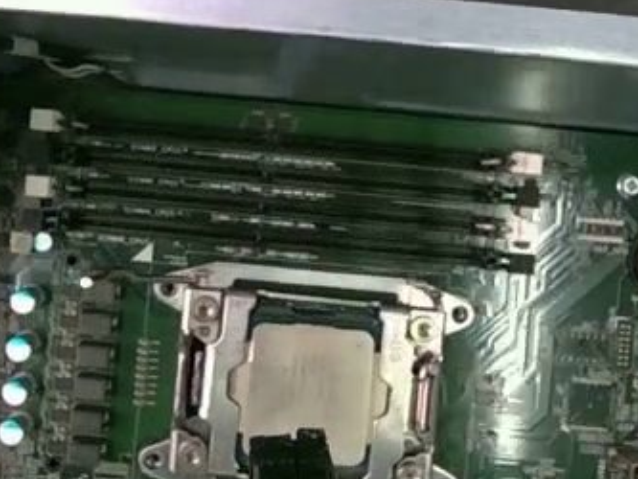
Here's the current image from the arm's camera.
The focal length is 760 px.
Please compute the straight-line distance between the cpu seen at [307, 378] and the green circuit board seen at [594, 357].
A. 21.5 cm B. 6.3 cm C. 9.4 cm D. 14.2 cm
C
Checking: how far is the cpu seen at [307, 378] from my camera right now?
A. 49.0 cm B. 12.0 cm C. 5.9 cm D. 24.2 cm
D
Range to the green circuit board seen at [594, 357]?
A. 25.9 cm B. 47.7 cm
A
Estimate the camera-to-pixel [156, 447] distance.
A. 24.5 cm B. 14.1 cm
A
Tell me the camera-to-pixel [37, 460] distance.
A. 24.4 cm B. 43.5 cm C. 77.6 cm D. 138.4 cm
A
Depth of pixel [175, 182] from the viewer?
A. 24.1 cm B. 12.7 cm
A
